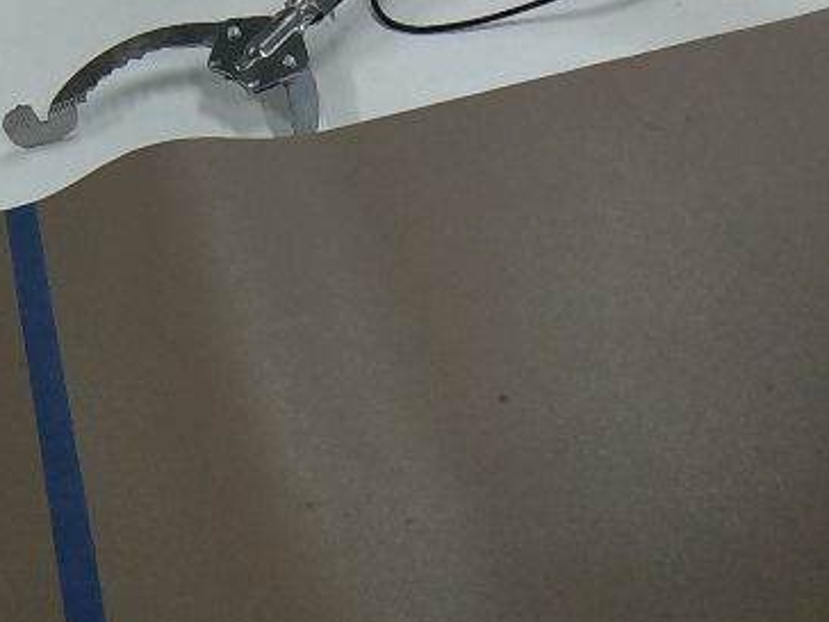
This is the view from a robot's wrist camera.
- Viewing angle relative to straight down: 37°
